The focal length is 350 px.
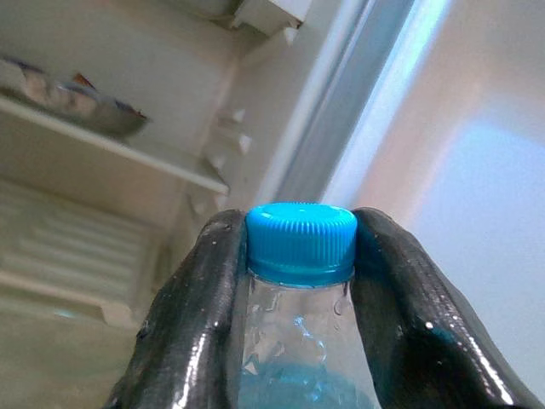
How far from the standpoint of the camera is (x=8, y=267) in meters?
0.325

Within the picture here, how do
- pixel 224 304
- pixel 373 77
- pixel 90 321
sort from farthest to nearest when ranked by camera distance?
pixel 90 321, pixel 373 77, pixel 224 304

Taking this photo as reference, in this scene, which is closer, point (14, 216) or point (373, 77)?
point (373, 77)

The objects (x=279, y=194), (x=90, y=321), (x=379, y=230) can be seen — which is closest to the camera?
(x=379, y=230)

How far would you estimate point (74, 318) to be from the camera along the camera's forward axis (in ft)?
1.152

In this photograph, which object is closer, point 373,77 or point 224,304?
point 224,304

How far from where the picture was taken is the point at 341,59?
24.3 cm

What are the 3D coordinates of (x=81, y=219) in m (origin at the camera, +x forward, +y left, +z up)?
(0.474, 0.266, -0.028)

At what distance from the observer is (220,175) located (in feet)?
1.357

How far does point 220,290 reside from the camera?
64mm

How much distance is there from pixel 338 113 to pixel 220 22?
39.0 cm

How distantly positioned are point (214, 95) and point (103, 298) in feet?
1.222

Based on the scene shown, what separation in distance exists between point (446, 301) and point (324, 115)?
19.4 centimetres

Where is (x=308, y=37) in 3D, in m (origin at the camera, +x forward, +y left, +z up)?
(0.297, -0.033, 0.141)

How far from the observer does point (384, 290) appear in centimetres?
7.1

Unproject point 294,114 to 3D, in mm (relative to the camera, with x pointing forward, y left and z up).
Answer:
(274, -18, 68)

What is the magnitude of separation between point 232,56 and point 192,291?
0.572m

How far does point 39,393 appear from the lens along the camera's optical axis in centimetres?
36.8

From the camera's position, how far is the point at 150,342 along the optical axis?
58 mm

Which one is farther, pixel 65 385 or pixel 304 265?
pixel 65 385

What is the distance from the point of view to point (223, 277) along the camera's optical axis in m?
0.067

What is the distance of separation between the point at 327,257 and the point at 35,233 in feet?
1.381
